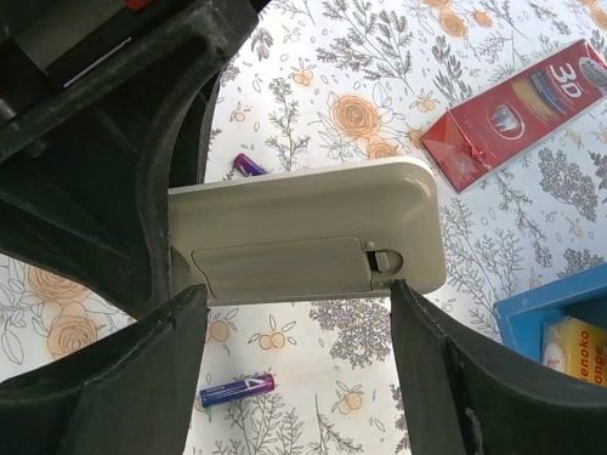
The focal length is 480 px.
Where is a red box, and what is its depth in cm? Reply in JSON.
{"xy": [481, 132], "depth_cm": 35.0}
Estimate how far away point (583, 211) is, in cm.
40.6
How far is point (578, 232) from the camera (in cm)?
39.6
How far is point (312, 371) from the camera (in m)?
0.297
